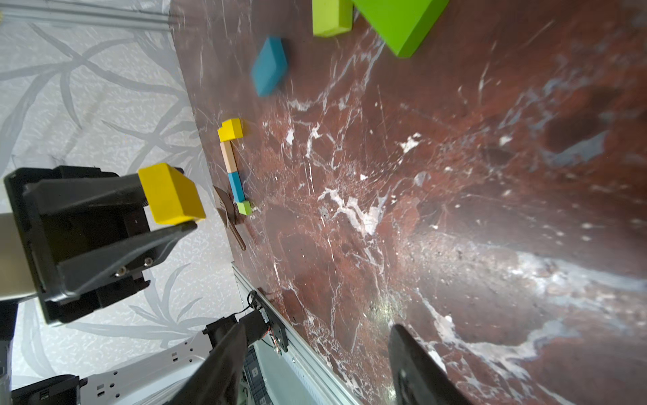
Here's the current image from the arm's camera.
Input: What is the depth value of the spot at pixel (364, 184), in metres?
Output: Around 0.197 m.
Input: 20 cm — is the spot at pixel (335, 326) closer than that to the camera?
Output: no
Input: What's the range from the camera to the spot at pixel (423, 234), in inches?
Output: The camera is 6.5 in from the spot at pixel (423, 234).
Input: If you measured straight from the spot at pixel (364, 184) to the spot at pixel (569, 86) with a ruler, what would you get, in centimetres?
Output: The distance is about 12.4 cm.
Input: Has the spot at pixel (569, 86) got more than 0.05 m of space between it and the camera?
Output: yes
